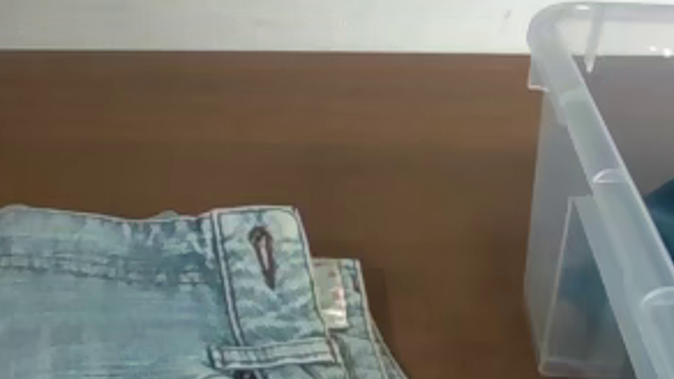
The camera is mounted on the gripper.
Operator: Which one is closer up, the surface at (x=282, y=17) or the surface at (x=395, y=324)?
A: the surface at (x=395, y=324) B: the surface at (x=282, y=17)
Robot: A
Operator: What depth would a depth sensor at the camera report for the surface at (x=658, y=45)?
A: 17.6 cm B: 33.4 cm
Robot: B
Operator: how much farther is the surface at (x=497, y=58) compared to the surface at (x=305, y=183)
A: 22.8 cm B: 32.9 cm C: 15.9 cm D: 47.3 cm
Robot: C
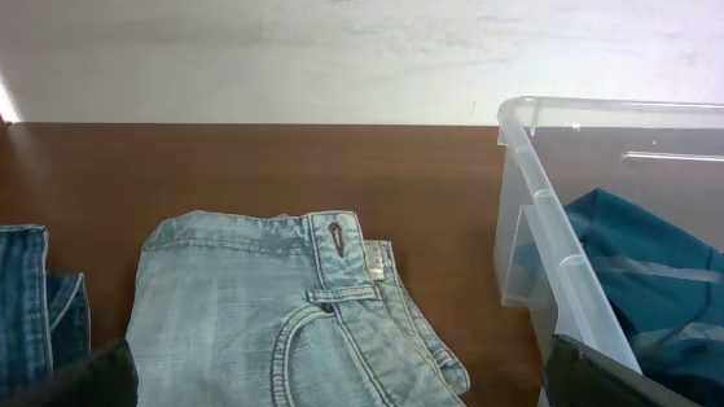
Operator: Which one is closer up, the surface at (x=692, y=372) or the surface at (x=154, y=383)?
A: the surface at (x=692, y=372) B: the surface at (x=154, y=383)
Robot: A
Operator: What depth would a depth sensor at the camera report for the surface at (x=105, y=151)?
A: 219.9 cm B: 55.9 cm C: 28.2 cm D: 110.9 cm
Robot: B
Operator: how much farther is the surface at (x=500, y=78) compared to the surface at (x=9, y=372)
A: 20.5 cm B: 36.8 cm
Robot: B
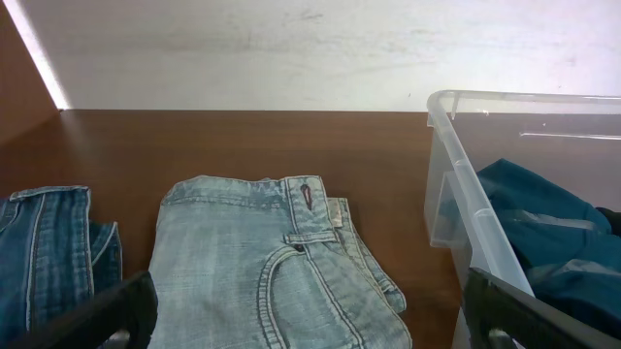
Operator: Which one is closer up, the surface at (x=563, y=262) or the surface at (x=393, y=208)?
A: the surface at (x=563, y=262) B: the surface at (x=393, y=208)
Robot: A
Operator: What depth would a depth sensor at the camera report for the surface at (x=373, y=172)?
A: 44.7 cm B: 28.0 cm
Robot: A
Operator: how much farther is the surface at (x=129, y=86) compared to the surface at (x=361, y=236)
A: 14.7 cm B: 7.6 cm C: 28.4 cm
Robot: C
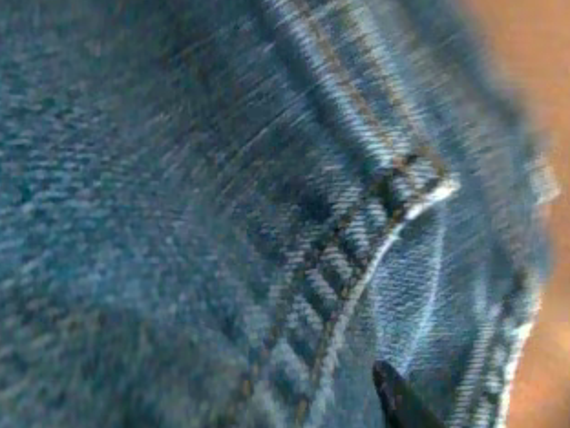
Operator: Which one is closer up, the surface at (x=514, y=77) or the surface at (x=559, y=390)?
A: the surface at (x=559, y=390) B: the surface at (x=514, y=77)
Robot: B
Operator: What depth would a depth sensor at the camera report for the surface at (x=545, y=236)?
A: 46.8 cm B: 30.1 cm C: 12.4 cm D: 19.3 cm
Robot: B
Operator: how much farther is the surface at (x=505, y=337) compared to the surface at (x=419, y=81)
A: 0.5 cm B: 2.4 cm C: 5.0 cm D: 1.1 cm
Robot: C
